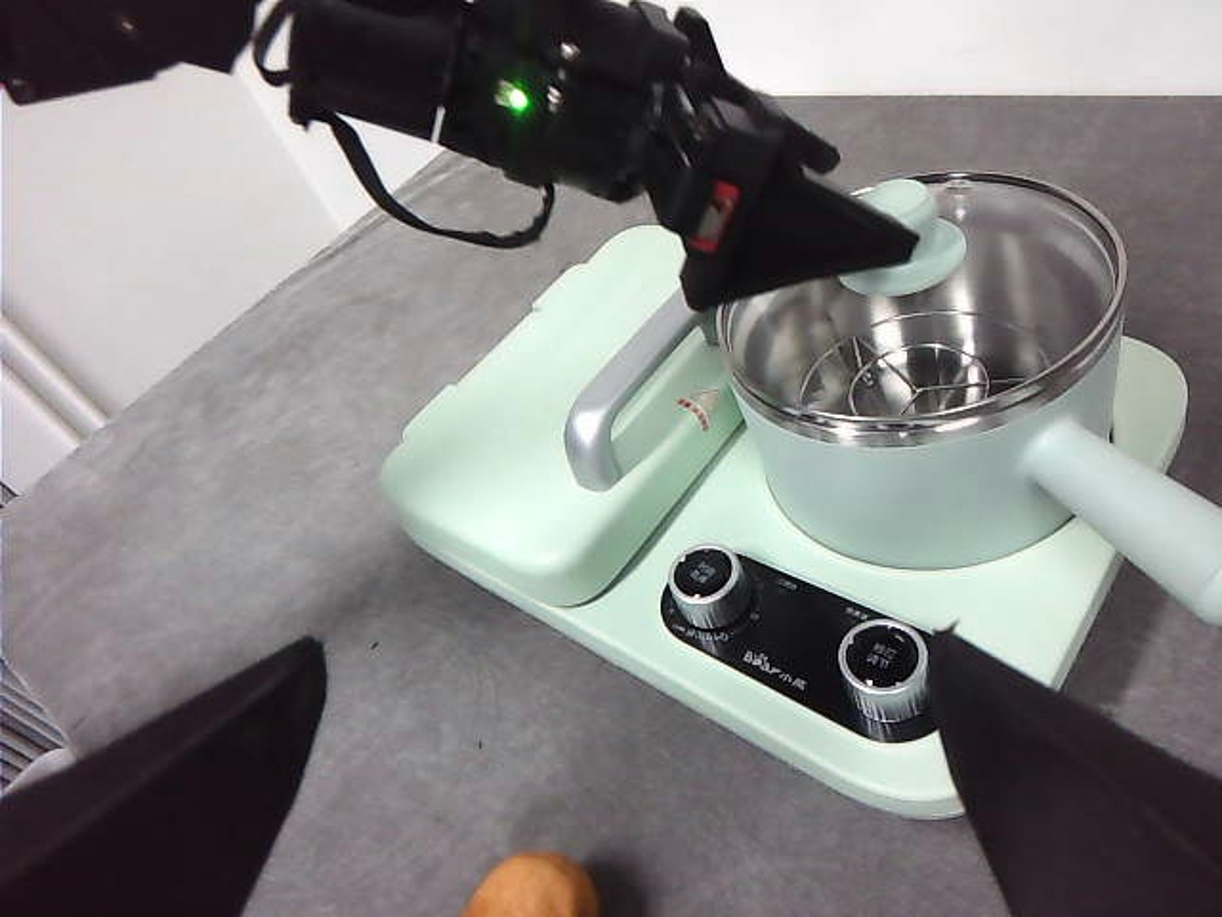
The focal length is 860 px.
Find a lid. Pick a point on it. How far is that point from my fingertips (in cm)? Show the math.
Where the fingertips would meet: pixel (633, 662), depth ≈ 12.3 cm
Lid: pixel (965, 335), depth ≈ 38.6 cm
Forward = object depth - fingertip depth = 38.6 - 12.3 = 26.3 cm
Right of the fingertips ≈ 15.0 cm
Down from the fingertips ≈ -8.4 cm
Distance = sqrt(forward^2 + right^2 + down^2) = sqrt(26.3^2 + 15.0^2 + (-8.4)^2) = 31.4 cm
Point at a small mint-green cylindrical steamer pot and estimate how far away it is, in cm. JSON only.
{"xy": [927, 396], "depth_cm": 38.5}
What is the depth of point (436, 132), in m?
0.291
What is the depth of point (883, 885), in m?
0.342
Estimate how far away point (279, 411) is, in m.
0.752
